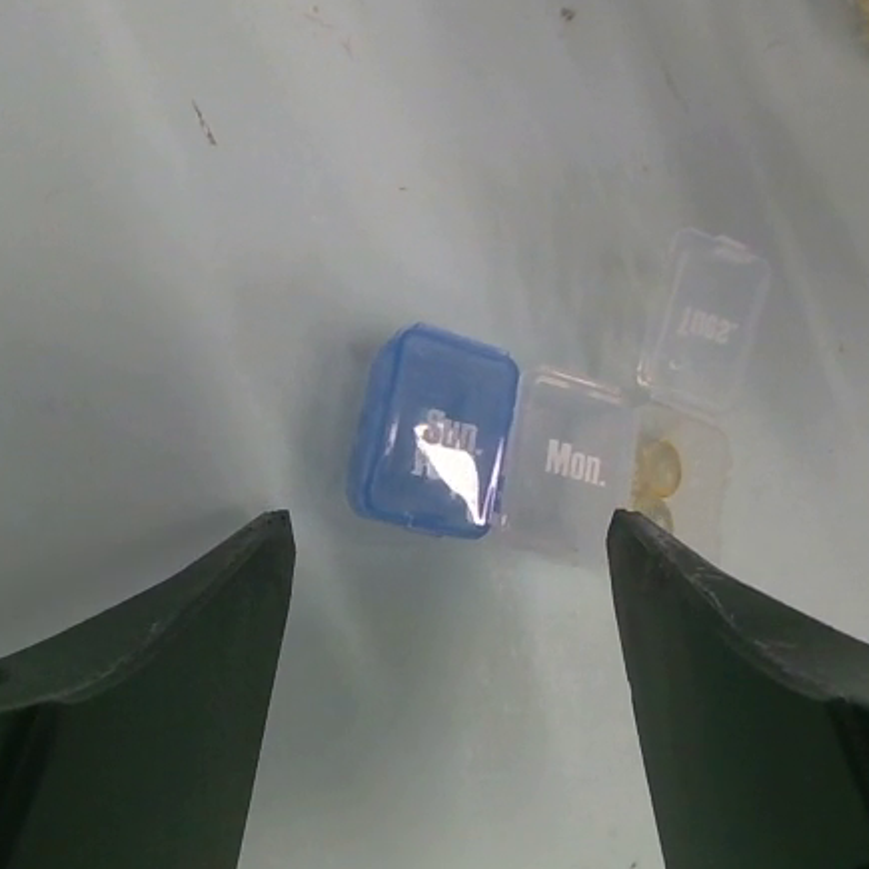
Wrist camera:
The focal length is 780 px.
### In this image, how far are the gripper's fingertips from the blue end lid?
9 millimetres

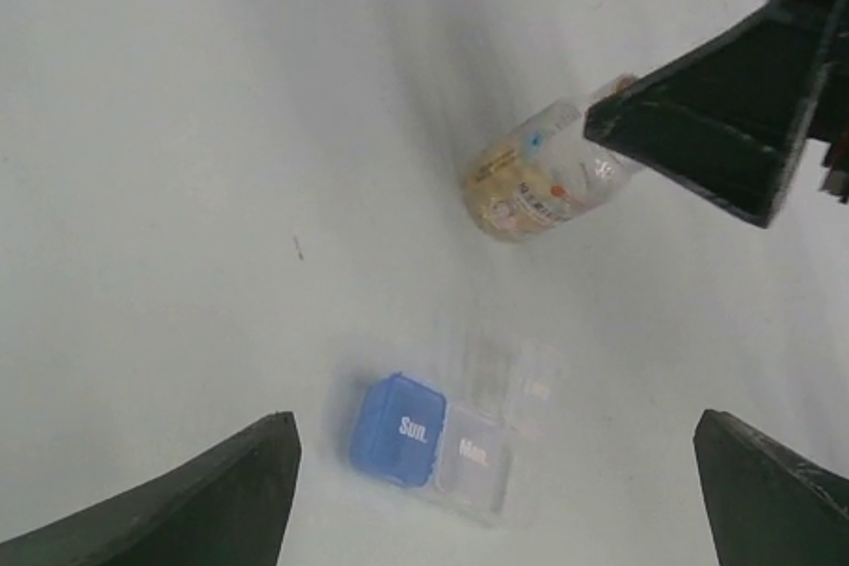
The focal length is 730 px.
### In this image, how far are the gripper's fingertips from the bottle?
196 millimetres

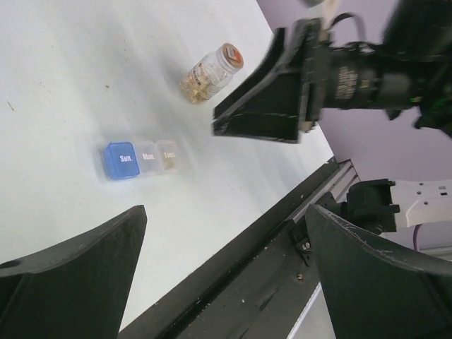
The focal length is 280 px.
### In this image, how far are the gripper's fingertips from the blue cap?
180 millimetres

